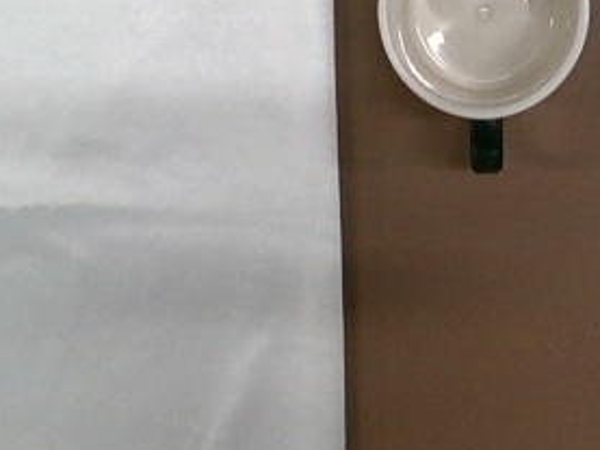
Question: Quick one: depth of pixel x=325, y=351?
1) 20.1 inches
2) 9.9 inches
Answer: 1

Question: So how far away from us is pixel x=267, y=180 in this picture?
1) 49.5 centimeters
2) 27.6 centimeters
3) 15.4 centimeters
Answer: 1

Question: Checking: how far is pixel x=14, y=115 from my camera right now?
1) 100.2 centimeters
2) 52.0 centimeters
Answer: 2

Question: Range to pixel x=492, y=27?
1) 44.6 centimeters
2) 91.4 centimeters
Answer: 1

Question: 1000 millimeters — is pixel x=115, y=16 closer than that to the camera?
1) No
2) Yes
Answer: 2

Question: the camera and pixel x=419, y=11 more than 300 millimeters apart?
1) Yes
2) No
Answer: 1

